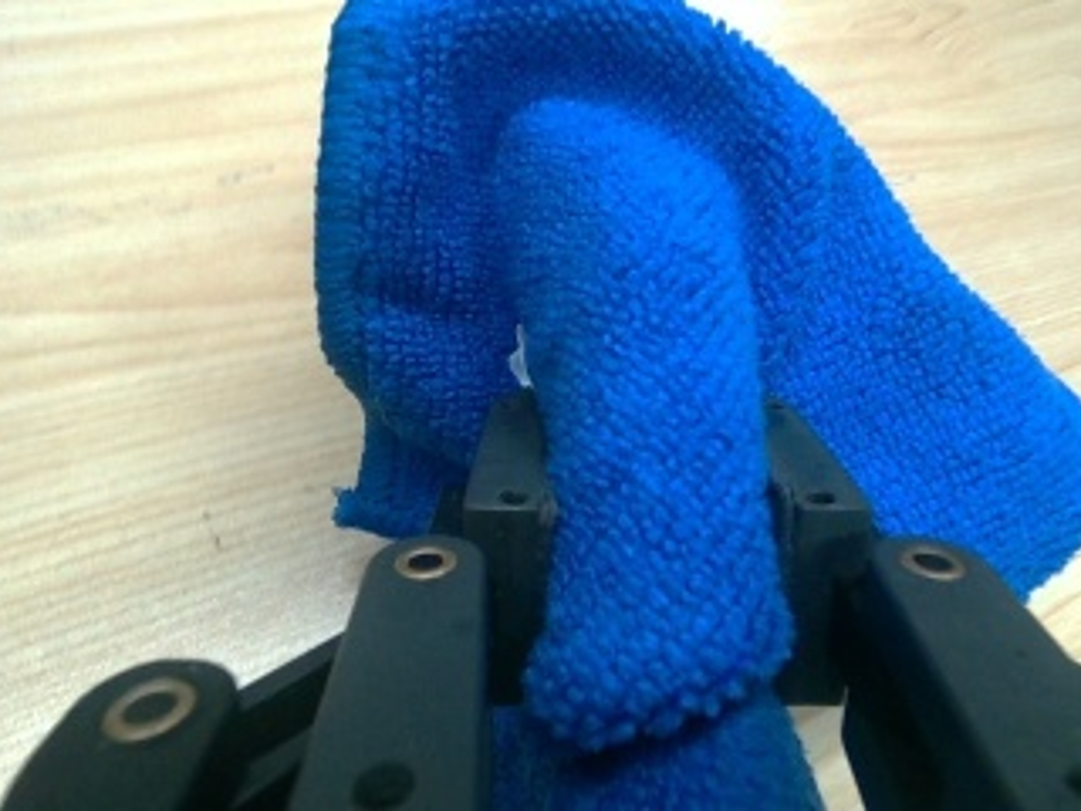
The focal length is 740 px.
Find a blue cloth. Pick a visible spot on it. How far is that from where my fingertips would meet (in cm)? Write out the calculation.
Where the fingertips would meet: pixel (624, 454), depth ≈ 11.4 cm
Blue cloth: pixel (592, 184), depth ≈ 9.1 cm
Ahead = object depth − fingertip depth = 9.1 − 11.4 = -2.3 cm
Right of the fingertips ≈ -0.6 cm
Down from the fingertips ≈ -3.5 cm
Straight-line distance = √(ahead² + right² + down²) = √((-2.3)² + (-0.6)² + (-3.5)²) = 4.2 cm
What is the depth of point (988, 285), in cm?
20.4
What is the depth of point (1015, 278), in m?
0.207
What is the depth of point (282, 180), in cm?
18.9
